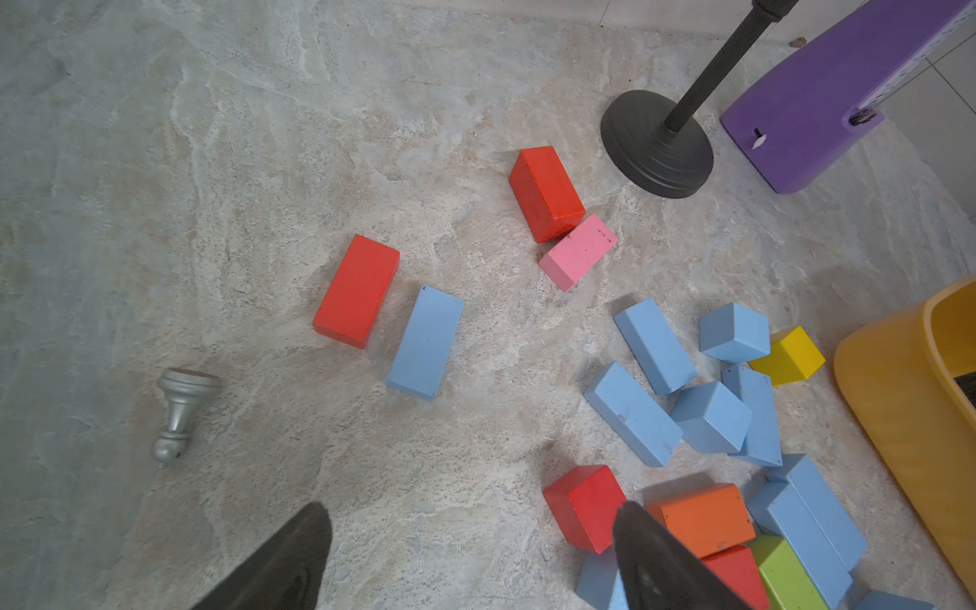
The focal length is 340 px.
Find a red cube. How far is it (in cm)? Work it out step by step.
Pixel: (584, 498)
Edges: (559, 526), (622, 491)
Span in pixels = √((622 - 559)² + (526 - 491)²) = 72 px
True span ≈ 3.7 cm
Distance from the camera = focal length × true span / span in pixels = 340 × 3.7 / 72 = 17.5 cm
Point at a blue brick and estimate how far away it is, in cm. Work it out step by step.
Pixel: (415, 375)
Edges: (409, 393), (445, 292)
Span in pixels = √((445 - 409)² + (393 - 292)²) = 107 px
True span ≈ 5.8 cm
Distance from the camera = focal length × true span / span in pixels = 340 × 5.8 / 107 = 18.4 cm
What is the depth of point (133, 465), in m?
0.156
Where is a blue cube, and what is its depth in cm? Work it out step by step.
Pixel: (733, 339)
Edges: (735, 303), (735, 364)
Span in pixels = 364 - 303 = 61 px
True span ≈ 4.2 cm
Distance from the camera = focal length × true span / span in pixels = 340 × 4.2 / 61 = 23.4 cm
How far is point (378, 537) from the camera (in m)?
0.167
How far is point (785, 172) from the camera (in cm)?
33.2
